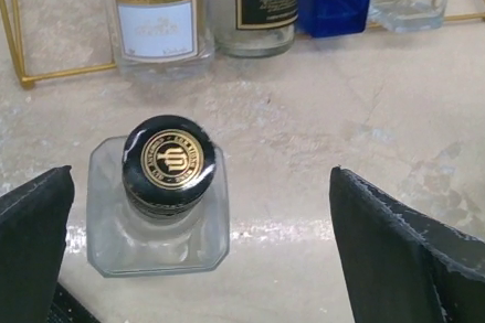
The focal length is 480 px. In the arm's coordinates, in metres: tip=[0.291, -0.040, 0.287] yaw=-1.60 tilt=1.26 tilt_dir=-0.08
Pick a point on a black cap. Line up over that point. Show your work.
Black cap: at (168, 160)
Where the gripper would land: (200, 175)
Gap right in the picture ≈ -0.011 m
Gap up in the picture ≈ 0.003 m
Picture right, in the arm's axes = (cos(yaw), sin(yaw)) = (cos(-1.60), sin(-1.60)) = (-0.029, -1.000)
Picture up, in the arm's axes = (-sin(yaw), cos(yaw)) = (1.000, -0.029)
Move = gap right × picture right + gap up × picture up = -0.011 × (-0.029, -1.000) + 0.003 × (1.000, -0.029) = (0.003, 0.011) m
Target = tip + move = (0.291, -0.040) + (0.003, 0.011) = (0.294, -0.029) m
Distance to move = √(0.003² + 0.011²) = 0.011 m
Lined up to begin with (within 0.02 m)? 0.011 < 0.02, so yes
